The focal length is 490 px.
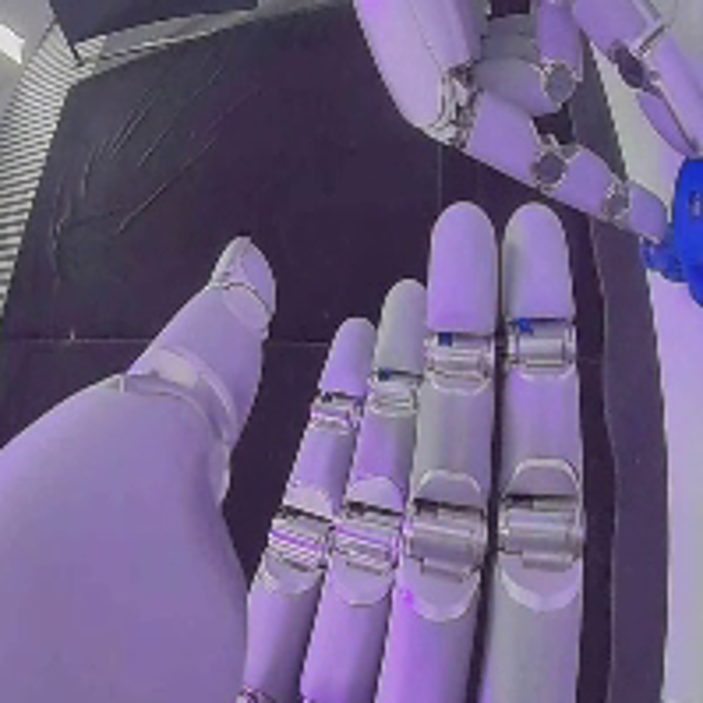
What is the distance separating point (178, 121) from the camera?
1.10 m

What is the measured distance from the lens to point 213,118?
1079 millimetres

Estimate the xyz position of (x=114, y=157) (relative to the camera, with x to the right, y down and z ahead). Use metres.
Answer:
(-0.591, -0.429, 1.114)

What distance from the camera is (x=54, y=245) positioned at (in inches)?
41.68

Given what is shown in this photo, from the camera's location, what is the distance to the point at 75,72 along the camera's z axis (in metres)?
1.36

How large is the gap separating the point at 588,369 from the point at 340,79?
0.70 metres

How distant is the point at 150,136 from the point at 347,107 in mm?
508

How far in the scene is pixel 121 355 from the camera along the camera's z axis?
2.903ft

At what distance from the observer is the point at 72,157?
116.9 centimetres

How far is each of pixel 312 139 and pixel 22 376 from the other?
79.5cm

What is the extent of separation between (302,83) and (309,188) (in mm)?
265

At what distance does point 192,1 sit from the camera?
3.794 feet

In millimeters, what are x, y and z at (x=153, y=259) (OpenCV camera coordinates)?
(-417, -168, 963)

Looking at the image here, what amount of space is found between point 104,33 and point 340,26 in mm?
695

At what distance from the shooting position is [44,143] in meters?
1.27

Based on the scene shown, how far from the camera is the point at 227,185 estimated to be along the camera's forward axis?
0.99 metres

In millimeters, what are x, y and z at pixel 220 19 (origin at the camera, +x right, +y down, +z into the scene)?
(-323, -772, 1233)

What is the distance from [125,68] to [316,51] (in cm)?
61.1
